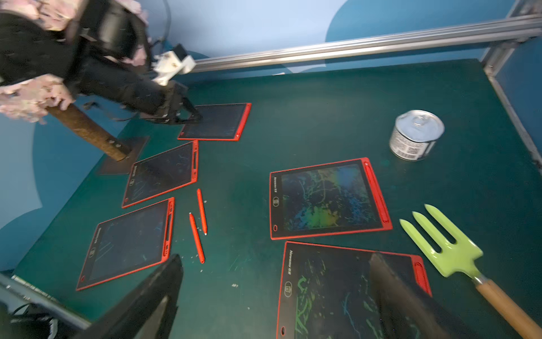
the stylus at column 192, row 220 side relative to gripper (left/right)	left
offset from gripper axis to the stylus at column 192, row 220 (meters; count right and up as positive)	(-0.187, -0.232)
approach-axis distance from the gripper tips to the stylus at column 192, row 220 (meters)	0.274
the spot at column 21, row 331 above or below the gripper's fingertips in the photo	below
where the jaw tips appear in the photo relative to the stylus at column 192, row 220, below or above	below
